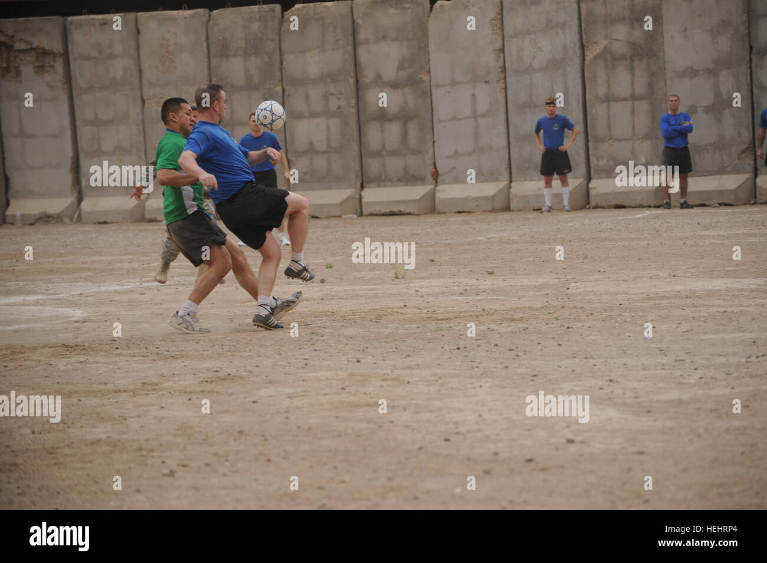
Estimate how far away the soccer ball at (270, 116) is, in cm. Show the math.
Edge pixels: (270, 100), (270, 131)
Actual size ≈ 29.5 cm
Apparent size = 131 - 100 = 31 px
Focal length ≈ 1000 px
Depth = focal length · actual size / apparent size = 1000 · 29.5 / 31 = 951.6 cm
